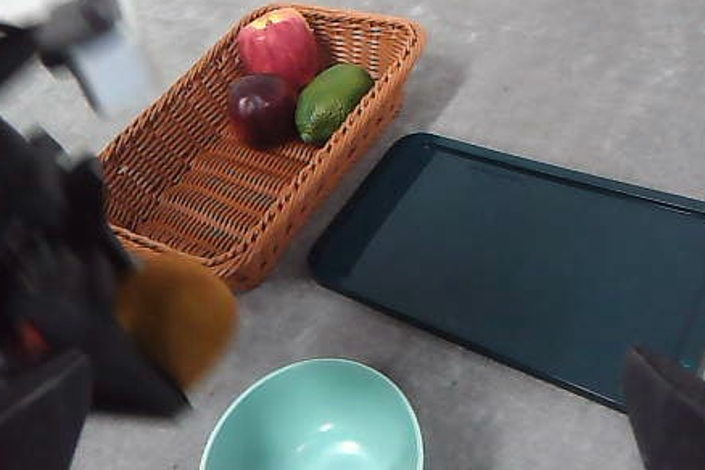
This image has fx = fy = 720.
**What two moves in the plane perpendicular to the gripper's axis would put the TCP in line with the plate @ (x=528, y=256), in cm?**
11.8 cm right, 14.5 cm down

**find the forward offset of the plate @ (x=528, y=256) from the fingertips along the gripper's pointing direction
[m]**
0.343 m

